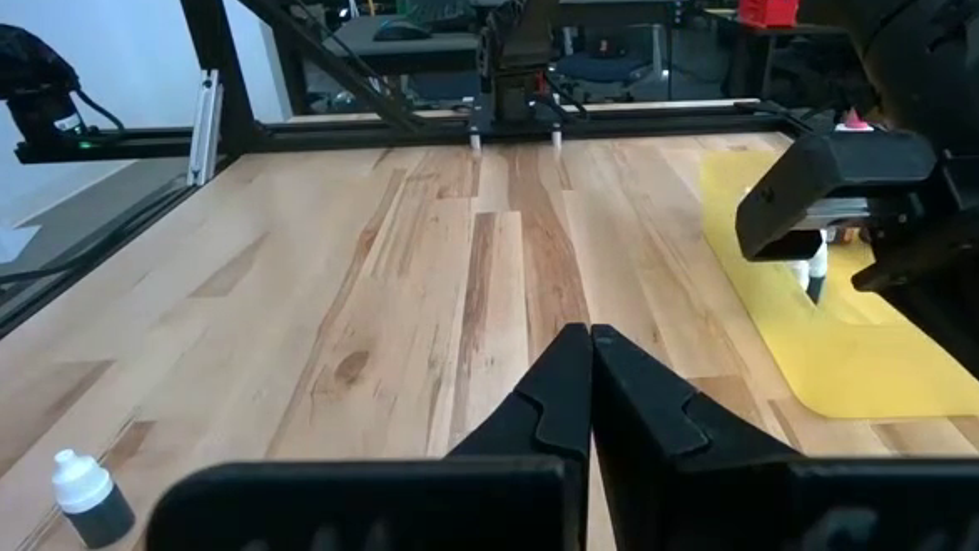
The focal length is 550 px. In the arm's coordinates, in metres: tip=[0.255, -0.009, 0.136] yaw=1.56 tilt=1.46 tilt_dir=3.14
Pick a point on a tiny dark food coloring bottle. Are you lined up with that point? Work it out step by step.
Tiny dark food coloring bottle: pixel (92, 503)
Where the gripper would land if lowered straight down: below the image
Error right in the image ≈ -0.206 m
Error up in the image ≈ 0.066 m
Image right, in the arm's axes = (cos(yaw), sin(yaw)) = (cos(1.56), sin(1.56)) = (0.011, 1.000)
Image up, in the arm's axes = (-sin(yaw), cos(yaw)) = (-1.000, 0.011)
Move = error right × image right + error up × image up = -0.206 × (0.011, 1.000) + 0.066 × (-1.000, 0.011) = (-0.068, -0.205) m
Target = tip + move = (0.255, -0.009) + (-0.068, -0.205) = (0.187, -0.214) m
Length of the move = √((-0.068)² + (-0.205)²) = 0.216 m
Lined up (within 0.02 m)? 0.216 ≥ 0.02, so no
